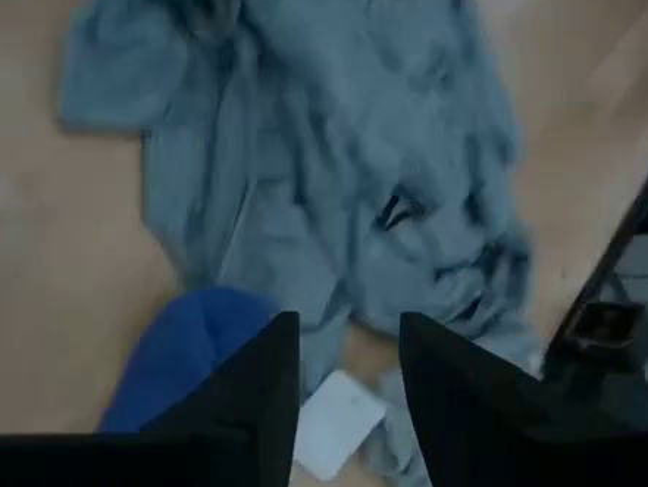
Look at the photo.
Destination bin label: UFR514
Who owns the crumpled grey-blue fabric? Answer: The photo doesn't show who owns the fabric, so I can't tell.
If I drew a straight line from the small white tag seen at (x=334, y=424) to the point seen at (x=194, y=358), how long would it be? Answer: 8.9 centimeters
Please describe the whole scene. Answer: A crumpled grey-blue piece of fabric lies spread over a pale, wood-coloured surface in dim light. Near the bottom are a rounded blue item and a small white rectangular piece, with two black gripper fingers reaching in. Something dark is partly visible at the right edge.
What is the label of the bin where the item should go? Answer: UFR514
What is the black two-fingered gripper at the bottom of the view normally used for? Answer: It is normally used for grasping and picking up objects.
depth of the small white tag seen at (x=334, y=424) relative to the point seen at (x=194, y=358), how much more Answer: 4.5 centimeters
